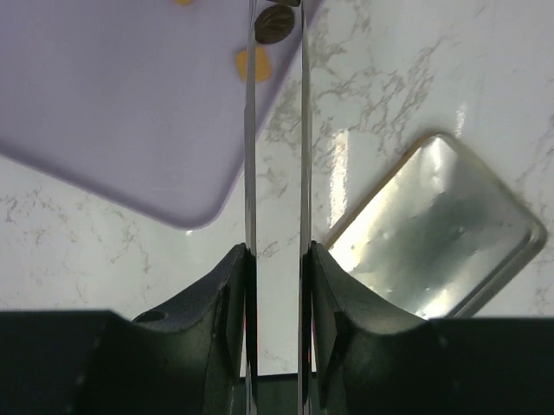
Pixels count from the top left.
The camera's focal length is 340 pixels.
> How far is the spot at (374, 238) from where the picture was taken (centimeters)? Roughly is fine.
34 centimetres.
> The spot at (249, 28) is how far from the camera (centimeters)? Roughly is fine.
26 centimetres.
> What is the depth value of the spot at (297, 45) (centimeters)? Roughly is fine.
27 centimetres.
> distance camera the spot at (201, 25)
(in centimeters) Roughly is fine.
26 centimetres.
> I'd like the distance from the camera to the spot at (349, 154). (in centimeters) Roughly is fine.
31 centimetres.
